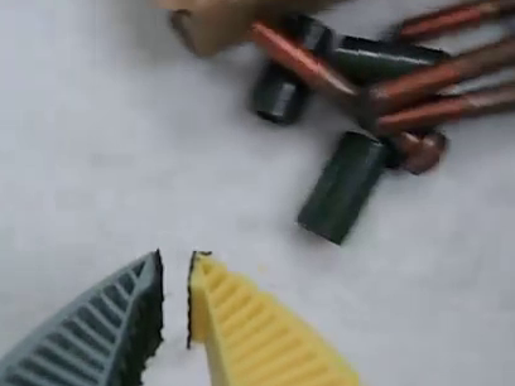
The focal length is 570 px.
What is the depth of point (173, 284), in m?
0.218
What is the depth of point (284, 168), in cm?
21.7
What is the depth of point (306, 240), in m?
0.211
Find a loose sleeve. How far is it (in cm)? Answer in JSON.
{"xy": [345, 187], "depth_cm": 20.8}
